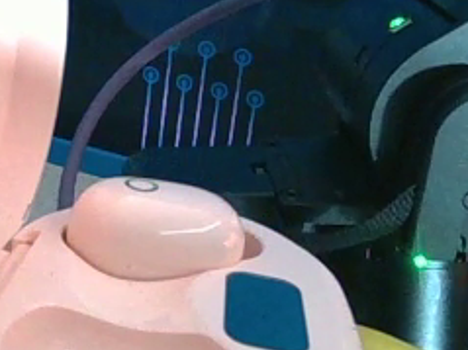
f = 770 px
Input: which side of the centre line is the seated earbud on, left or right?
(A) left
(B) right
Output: A
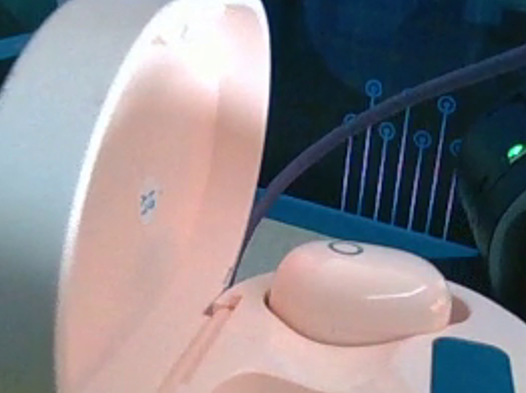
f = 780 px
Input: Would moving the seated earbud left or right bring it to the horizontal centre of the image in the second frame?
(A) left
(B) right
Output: A
